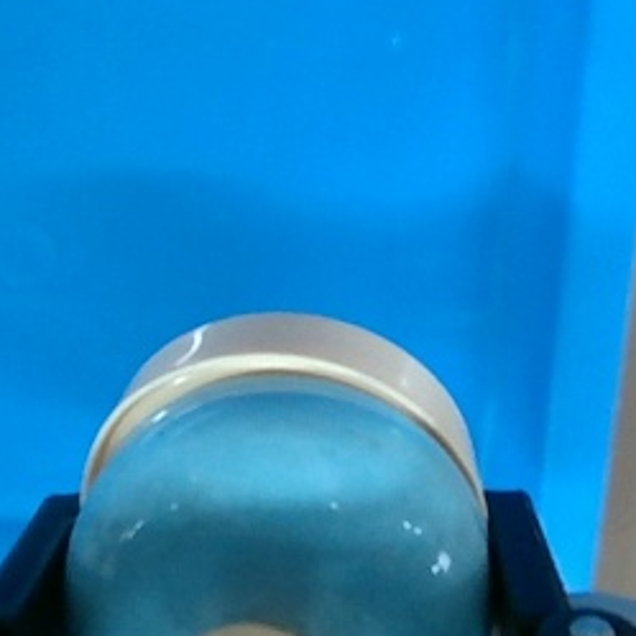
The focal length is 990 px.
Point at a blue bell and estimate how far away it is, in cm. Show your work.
Location: (284, 565)
Edge pixels: (70, 547), (486, 547)
Size in the image = 486 − 70 = 416 px
Actual size ≈ 5.4 cm
Distance from the camera = focal length × actual size / size in the image = 990 × 5.4 / 416 = 12.9 cm
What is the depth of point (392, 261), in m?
0.23
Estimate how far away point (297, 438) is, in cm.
12.5
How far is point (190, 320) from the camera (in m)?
0.24
